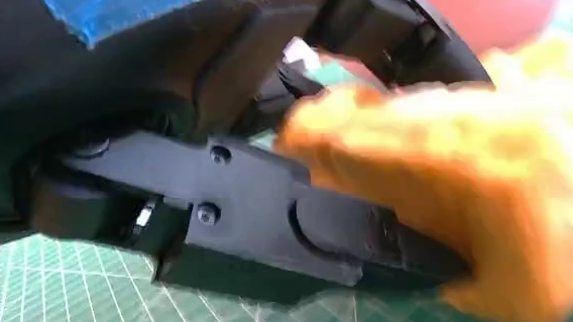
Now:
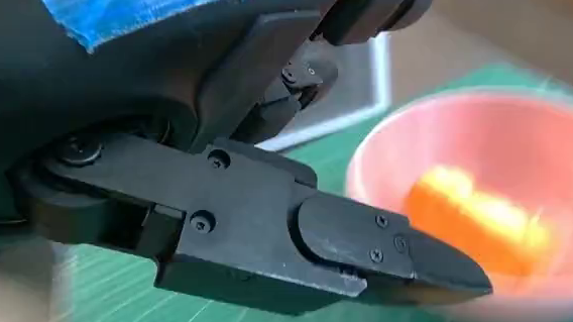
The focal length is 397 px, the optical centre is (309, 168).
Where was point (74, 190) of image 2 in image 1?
on the gripper
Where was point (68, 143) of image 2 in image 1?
on the gripper
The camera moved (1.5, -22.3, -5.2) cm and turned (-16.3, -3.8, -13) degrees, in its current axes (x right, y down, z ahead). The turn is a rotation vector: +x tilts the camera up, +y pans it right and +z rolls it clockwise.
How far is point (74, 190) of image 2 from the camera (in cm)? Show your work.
In image 1: it moves with the camera, so can't triangulate
Depth ≈ 6.2 cm
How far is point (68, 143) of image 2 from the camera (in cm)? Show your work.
In image 1: it moves with the camera, so can't triangulate
Depth ≈ 6.1 cm
